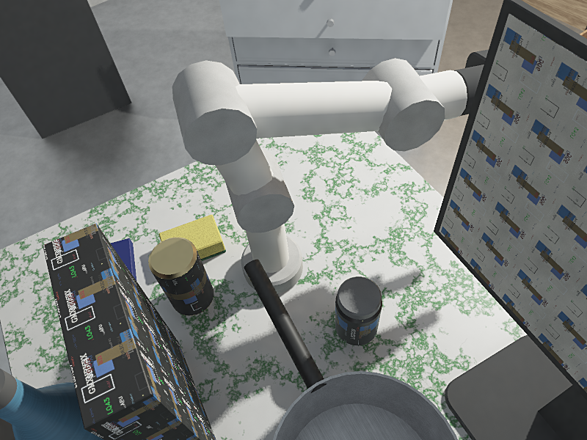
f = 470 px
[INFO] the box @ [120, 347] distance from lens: 37.2 cm.
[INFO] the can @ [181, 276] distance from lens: 61.9 cm.
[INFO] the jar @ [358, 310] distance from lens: 59.0 cm.
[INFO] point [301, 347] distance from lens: 54.5 cm.
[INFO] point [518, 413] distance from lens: 59.1 cm.
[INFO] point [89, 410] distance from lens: 34.5 cm.
